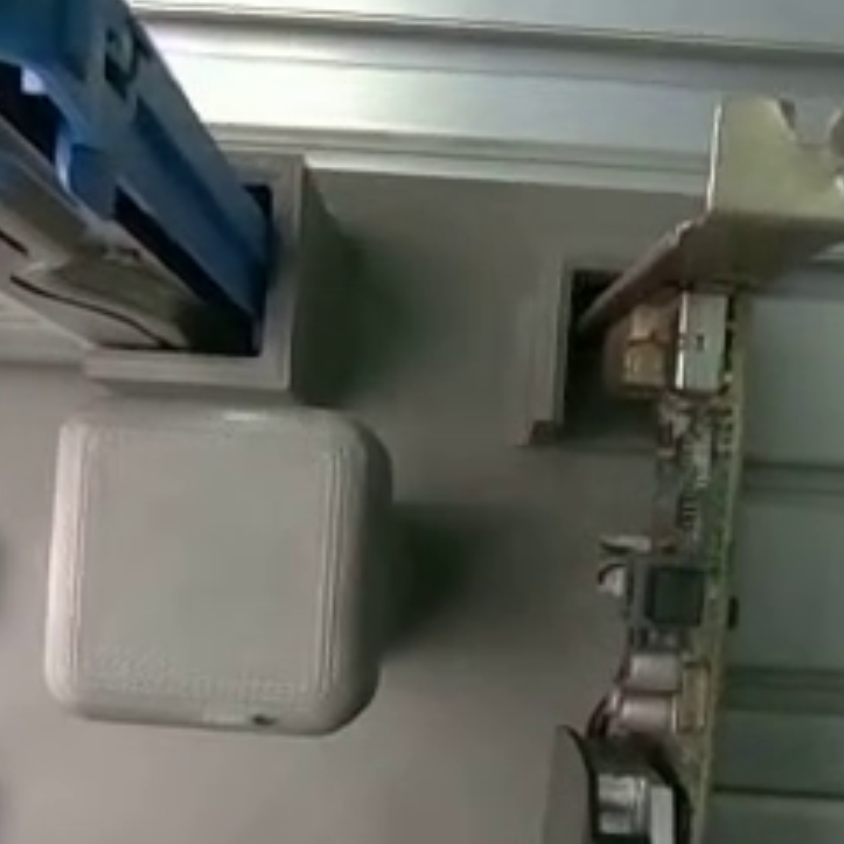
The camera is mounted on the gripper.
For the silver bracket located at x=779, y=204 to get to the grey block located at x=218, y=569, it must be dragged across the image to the left.
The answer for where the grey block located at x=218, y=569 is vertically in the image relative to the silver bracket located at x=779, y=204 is down.
